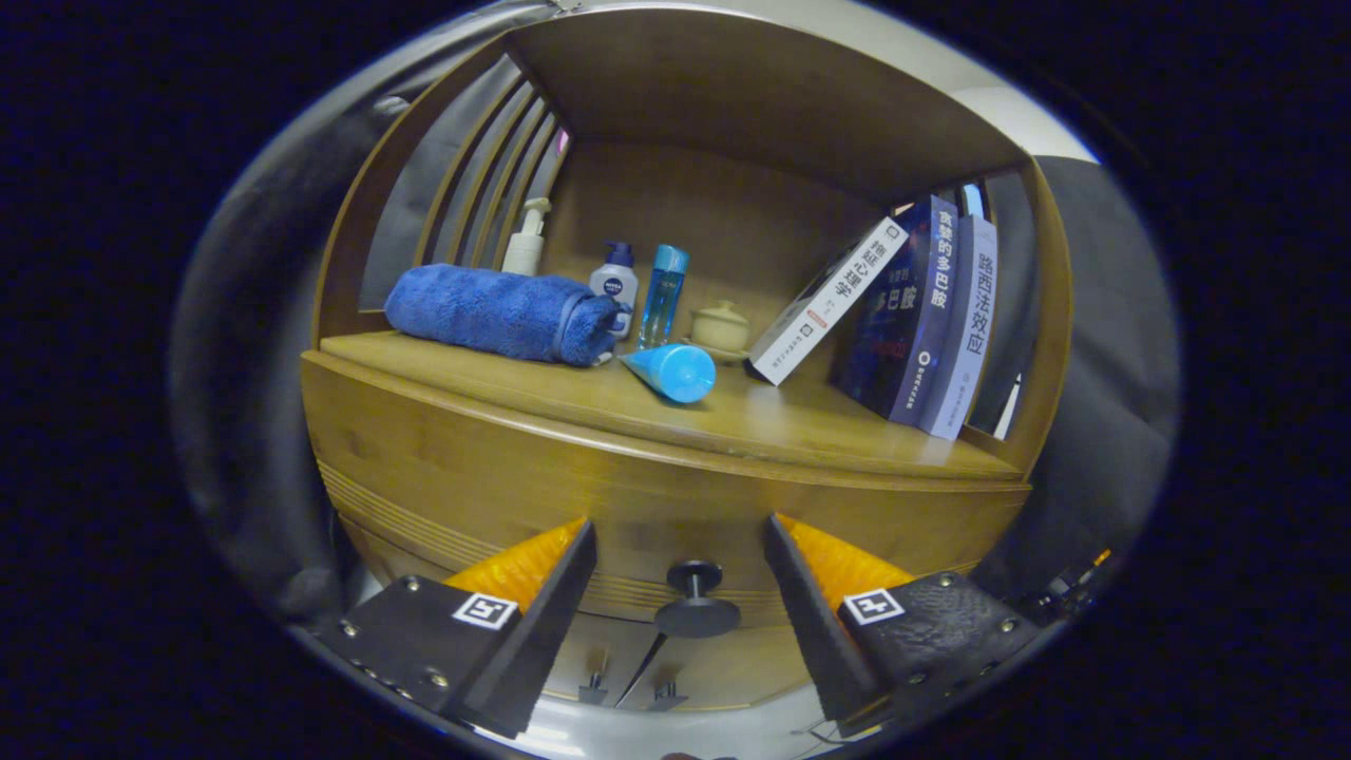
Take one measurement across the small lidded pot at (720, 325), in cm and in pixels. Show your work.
Actual span ≈ 6.2 cm
Edge pixels: (693, 321), (748, 330)
Span in the image = √((748 − 693)² + (330 − 321)²) = 56 px
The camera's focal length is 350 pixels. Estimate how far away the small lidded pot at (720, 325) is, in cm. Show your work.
Depth = focal length × actual span / span in the image = 350 × 6.2 / 56 = 38.8 cm
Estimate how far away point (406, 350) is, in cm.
16.3
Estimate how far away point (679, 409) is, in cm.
17.8
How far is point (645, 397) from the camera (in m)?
0.186
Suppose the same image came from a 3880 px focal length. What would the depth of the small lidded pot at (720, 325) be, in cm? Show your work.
Depth = focal length × actual span / span in the image = 3880 × 6.2 / 56 = 429.6 cm
